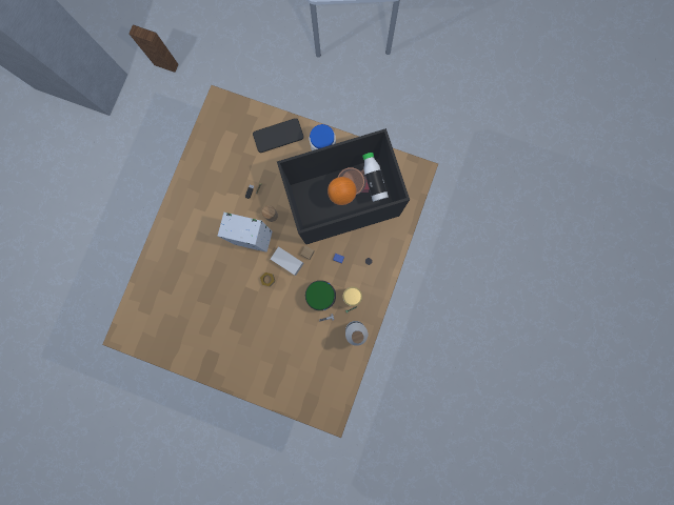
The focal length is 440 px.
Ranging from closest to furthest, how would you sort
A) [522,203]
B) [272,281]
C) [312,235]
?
[312,235]
[272,281]
[522,203]

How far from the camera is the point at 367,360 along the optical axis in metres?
1.293

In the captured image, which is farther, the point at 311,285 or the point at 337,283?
the point at 337,283

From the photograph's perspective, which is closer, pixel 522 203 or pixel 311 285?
pixel 311 285

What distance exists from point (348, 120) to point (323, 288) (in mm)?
1385

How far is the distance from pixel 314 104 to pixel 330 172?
1.157 m

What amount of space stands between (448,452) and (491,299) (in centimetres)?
78.9

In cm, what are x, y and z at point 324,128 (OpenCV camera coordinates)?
(-3.5, -35.6, 125.4)

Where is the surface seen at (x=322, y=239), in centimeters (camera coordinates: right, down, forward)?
(-4.3, -4.0, 132.9)

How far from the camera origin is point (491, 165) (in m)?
2.300

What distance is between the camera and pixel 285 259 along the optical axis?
129.1 centimetres

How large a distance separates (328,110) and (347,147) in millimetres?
1271

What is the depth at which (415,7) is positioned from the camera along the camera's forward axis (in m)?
2.407

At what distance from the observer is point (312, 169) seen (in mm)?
1272

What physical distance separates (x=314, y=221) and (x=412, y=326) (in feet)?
3.584

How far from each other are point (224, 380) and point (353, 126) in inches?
60.70

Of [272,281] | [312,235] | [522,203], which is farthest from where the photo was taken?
[522,203]

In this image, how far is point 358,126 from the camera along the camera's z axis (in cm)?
233.8

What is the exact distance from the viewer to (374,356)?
7.226 feet

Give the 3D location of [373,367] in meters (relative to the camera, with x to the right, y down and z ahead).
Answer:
(0.183, 0.581, 2.196)

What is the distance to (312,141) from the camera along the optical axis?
125.1 centimetres

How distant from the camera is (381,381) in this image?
2188 millimetres

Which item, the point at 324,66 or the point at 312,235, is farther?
the point at 324,66
